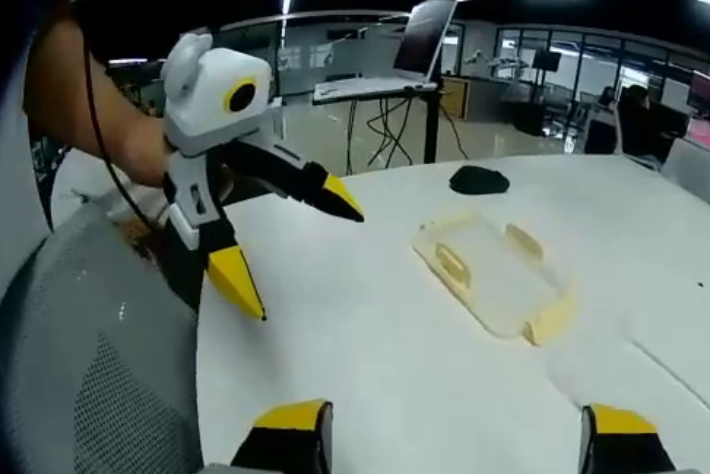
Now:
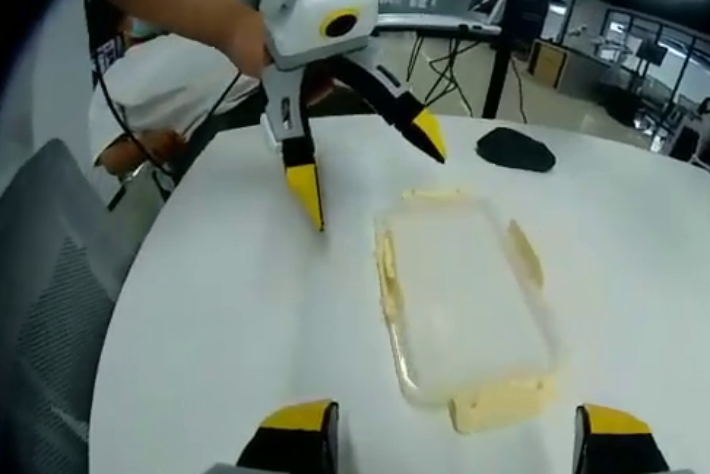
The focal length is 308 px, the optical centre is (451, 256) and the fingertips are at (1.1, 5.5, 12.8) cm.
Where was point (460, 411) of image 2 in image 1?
[535, 330]
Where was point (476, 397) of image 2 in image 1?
[538, 318]
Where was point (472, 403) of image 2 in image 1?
[537, 323]
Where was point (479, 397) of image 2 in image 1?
[540, 318]
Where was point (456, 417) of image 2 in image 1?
[533, 335]
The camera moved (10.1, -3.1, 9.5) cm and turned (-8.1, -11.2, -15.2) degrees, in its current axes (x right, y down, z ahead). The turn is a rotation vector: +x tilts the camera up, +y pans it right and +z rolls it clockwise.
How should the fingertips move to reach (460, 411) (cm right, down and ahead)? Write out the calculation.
Same point in image 1: (535, 330)
Lens distortion: large, but it has little effect on this depth
Without the rotation = (535, 330) rotated by (8.1, 11.2, 15.2) degrees = (582, 317)
Disparity in x = 582 - 460 = 122 px
Pixels from centre = 582 - 451 = 131 px
Depth = (focal length · move right - pixels from centre · move ahead) / disparity = (308 · 10.1 - 131 · 9.5) / 122 = (3110.8 - 1244.5) / 122 = 1866.3 / 122 = 15.3 cm
Right of the camera ≈ 0.5 cm
Down from the camera ≈ 8.5 cm
Offset = (right, down, depth) - fingertips = (0.5, 8.5, 15.3) - (1.1, 5.5, 12.8) = (-0.6, 3.0, 2.5) cm
If I closed now, would that point be between the fingertips? no
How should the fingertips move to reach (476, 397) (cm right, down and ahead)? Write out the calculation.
Same point in image 1: (538, 318)
Lens distortion: small
Without the rotation = (538, 318) rotated by (8.1, 11.2, 15.2) degrees = (589, 307)
Disparity in x = 589 - 476 = 113 px
Pixels from centre = 589 - 451 = 138 px
Depth = (focal length · move right - pixels from centre · move ahead) / disparity = (308 · 10.1 - 138 · 9.5) / 113 = (3110.8 - 1311) / 113 = 1799.8 / 113 = 15.9 cm
Right of the camera ≈ 1.4 cm
Down from the camera ≈ 7.9 cm
Offset = (right, down, depth) - fingertips = (1.4, 7.9, 15.9) - (1.1, 5.5, 12.8) = (0.3, 2.4, 3.1) cm
If I closed now, would that point be between the fingertips? no
